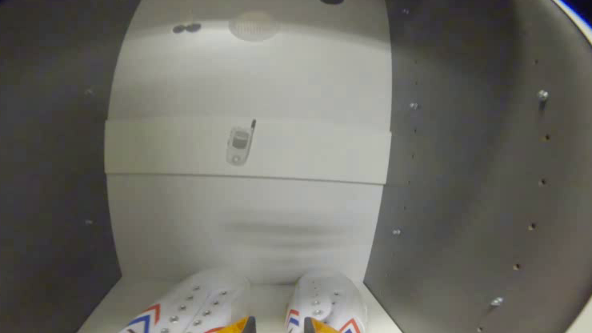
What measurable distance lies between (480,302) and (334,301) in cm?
13.8

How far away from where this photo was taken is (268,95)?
0.944 ft

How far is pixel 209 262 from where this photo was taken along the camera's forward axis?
0.29 metres

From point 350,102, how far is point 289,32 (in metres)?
0.13

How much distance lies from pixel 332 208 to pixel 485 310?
8.42 inches

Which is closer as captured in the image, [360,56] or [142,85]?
[142,85]

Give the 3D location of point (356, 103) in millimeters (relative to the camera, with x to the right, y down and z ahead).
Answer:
(72, -89, 304)

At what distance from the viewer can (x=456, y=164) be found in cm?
18.9

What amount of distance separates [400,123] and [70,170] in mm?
356

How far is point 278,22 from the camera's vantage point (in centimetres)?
28.7

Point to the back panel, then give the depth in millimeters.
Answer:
[250,222], 292 millimeters

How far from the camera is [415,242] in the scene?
0.747ft

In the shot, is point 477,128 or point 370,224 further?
point 370,224

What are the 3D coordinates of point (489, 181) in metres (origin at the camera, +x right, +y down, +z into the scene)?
(0.137, 0.004, 0.150)

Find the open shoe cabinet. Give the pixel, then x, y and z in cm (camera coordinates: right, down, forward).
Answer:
(458, 182), at (13.2, 0.8, 18.4)

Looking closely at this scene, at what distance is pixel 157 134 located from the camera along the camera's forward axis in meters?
0.27

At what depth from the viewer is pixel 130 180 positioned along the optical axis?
0.864 feet

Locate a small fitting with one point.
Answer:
(240, 144)

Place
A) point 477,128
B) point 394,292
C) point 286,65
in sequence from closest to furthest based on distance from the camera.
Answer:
point 477,128
point 394,292
point 286,65

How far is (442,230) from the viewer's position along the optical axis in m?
0.19
